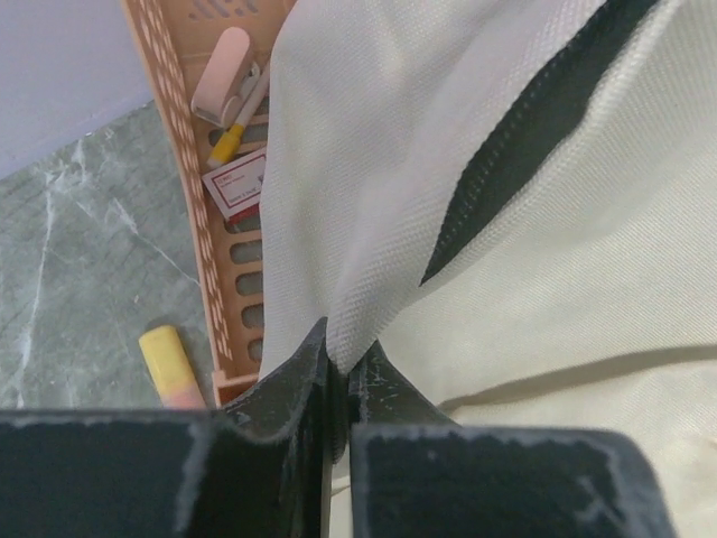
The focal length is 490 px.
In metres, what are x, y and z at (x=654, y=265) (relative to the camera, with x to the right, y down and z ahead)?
(0.110, -0.001, 0.176)

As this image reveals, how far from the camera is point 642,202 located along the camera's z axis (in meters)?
0.166

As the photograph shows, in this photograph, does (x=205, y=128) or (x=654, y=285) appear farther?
(x=205, y=128)

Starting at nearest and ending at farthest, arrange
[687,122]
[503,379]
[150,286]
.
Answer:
[687,122], [503,379], [150,286]

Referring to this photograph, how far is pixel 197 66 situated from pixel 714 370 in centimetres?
36.2

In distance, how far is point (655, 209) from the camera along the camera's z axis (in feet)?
0.554

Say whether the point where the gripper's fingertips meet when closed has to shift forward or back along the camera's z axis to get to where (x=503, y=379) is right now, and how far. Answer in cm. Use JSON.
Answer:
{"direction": "forward", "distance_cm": 5.4}

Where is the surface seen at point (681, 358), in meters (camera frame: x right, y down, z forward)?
(0.133, 0.036, 0.194)

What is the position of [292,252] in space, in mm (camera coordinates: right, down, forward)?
(-21, -5, 158)

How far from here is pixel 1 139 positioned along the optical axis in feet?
1.095

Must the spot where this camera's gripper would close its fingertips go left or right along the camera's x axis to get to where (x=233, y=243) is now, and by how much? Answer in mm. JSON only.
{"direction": "left", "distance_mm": 87}

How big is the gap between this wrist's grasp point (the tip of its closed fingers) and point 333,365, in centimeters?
4.4

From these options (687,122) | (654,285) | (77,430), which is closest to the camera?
(77,430)

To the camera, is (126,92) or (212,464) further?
(126,92)

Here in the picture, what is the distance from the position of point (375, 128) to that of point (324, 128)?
0.020m

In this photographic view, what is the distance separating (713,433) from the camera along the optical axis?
19.7 cm

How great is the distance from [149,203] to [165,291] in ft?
0.224

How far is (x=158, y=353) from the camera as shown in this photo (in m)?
0.311

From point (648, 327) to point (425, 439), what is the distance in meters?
0.190

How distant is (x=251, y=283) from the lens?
347 millimetres

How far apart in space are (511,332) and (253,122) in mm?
274

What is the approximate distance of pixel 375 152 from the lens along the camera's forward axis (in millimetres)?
150

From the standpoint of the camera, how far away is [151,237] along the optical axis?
348mm

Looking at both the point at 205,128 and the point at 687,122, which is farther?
the point at 205,128

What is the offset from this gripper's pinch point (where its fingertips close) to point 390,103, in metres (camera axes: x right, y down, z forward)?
(0.013, -0.070, 0.001)

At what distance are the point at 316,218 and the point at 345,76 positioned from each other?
0.157 ft

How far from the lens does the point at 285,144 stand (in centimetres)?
16.8
